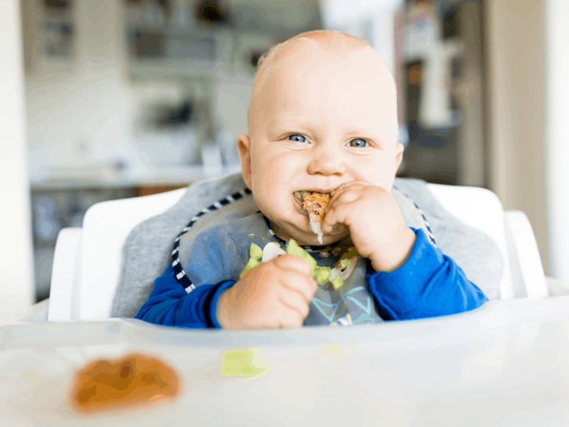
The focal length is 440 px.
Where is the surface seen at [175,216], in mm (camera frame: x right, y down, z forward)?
(-169, 4, 682)

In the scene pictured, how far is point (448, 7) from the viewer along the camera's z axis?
1992 mm

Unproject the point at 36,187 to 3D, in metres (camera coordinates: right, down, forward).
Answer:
(-0.98, -0.10, 1.76)

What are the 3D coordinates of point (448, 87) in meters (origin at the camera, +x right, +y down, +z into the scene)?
(0.77, -0.59, 2.04)

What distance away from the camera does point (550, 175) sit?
1.48 metres

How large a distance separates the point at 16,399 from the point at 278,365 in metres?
0.15

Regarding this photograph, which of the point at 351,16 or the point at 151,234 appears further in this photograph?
the point at 351,16

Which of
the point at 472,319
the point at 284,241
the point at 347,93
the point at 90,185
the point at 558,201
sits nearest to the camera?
the point at 472,319

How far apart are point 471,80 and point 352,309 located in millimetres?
1791

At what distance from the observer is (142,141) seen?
2079mm

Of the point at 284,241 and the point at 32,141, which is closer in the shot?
the point at 284,241

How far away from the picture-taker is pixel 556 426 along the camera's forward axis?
0.22 metres

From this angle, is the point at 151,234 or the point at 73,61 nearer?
the point at 151,234

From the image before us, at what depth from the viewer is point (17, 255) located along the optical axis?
1.53m

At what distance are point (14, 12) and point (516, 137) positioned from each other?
6.00 feet

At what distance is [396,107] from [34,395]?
1.39 ft

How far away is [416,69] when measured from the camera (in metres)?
2.10

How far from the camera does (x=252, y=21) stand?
6.84 feet

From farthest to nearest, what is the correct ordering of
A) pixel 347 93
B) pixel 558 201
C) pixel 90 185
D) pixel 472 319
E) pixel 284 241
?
pixel 90 185
pixel 558 201
pixel 284 241
pixel 347 93
pixel 472 319

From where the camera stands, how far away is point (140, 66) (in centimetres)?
204

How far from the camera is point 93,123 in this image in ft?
6.68

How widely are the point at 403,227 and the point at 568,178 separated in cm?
132

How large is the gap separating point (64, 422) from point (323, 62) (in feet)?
1.28
